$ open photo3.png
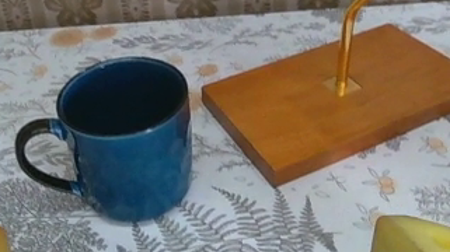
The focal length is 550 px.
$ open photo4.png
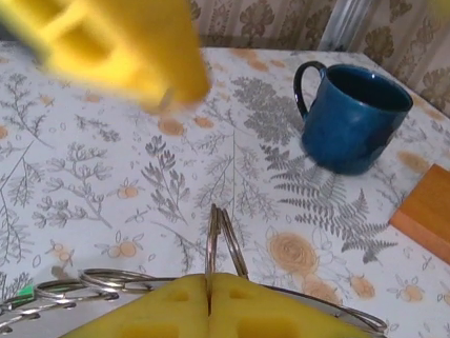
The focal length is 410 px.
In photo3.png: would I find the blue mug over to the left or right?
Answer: left
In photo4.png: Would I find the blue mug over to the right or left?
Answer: right
